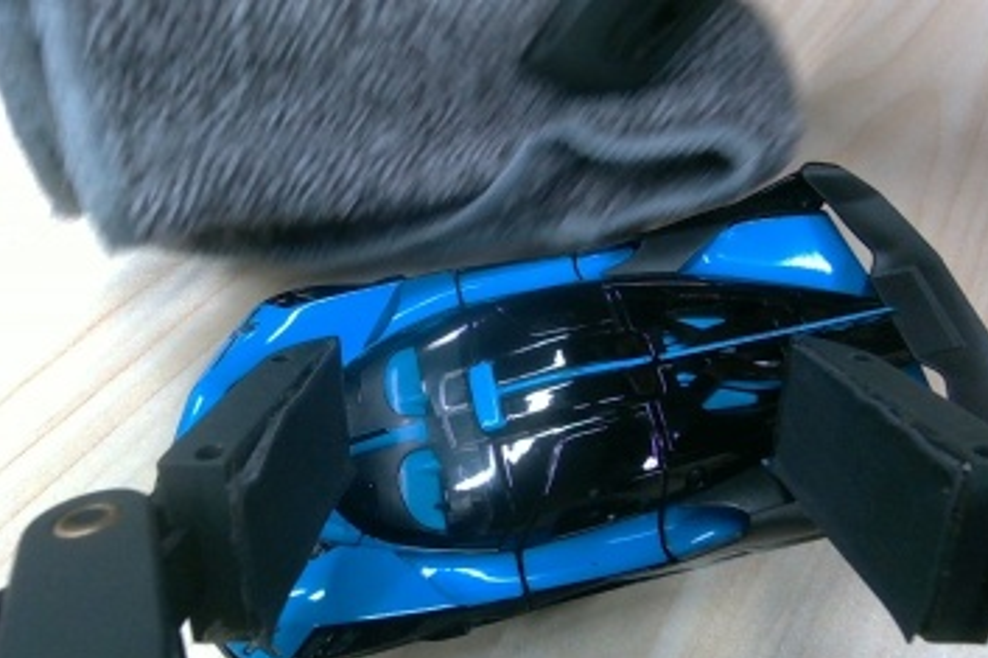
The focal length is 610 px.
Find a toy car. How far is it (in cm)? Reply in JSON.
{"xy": [563, 382], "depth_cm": 10.1}
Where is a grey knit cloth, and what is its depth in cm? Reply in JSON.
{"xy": [334, 133], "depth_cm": 10.8}
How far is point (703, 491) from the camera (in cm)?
10.0
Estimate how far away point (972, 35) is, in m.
0.191
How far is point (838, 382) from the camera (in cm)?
7.6
